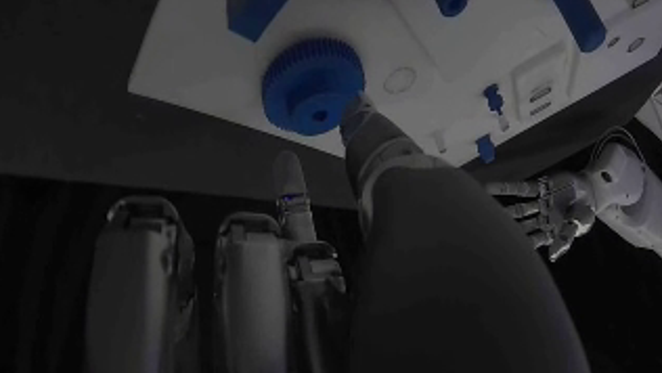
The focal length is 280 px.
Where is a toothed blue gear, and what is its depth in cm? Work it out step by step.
Location: (309, 89)
Endpoints: (281, 127), (340, 43)
Apparent size = sqrt((340 - 281)^2 + (127 - 43)^2) = 103 px
True size ≈ 5.2 cm
Distance = focal length * true size / apparent size = 280 * 5.2 / 103 = 14.1 cm
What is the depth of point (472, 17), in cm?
12.9
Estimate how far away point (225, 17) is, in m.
0.106
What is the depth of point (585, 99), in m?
0.303
